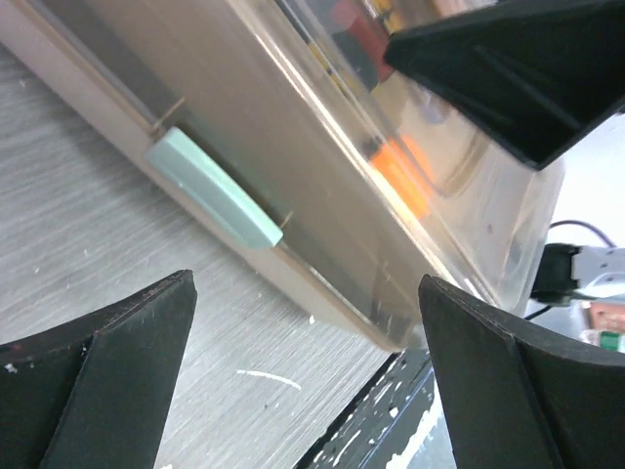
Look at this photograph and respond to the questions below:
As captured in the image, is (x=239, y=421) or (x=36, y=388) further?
(x=239, y=421)

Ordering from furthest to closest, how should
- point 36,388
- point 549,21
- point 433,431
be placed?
point 433,431
point 549,21
point 36,388

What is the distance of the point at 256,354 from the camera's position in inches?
14.62

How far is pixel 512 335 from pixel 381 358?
1.367 ft

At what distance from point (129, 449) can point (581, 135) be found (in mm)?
176

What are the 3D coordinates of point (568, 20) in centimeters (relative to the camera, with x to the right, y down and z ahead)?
(8.1, -6.8, 12.0)

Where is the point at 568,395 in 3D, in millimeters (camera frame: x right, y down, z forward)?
(43, 27, 64)

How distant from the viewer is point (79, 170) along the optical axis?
0.287 meters

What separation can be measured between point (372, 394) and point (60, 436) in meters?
0.442

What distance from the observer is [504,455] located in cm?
8.6

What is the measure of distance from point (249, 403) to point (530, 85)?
341 mm

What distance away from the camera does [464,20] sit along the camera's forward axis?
0.135 meters

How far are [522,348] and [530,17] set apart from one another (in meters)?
0.108

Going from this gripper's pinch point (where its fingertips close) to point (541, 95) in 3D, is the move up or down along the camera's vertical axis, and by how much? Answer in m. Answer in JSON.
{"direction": "up", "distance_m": 0.069}

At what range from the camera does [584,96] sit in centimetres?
13.3

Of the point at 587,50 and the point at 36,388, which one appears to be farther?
the point at 587,50

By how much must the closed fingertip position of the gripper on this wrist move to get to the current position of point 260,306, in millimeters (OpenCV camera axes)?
(-50, 52, 227)

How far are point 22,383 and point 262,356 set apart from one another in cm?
32.9

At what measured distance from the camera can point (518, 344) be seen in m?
0.081

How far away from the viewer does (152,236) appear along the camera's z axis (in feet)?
1.041

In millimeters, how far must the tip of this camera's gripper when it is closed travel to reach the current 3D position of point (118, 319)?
72

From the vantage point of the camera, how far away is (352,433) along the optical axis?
44.2 centimetres

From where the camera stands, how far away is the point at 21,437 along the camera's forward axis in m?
0.063

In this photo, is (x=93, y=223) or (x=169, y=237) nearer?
(x=93, y=223)

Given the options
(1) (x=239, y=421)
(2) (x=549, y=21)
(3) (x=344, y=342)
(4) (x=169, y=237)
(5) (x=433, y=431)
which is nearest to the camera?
(2) (x=549, y=21)

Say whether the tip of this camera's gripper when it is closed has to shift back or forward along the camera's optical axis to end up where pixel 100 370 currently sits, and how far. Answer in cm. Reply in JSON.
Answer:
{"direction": "back", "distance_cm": 6.8}

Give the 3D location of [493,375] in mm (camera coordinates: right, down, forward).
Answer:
(42, 33, 89)
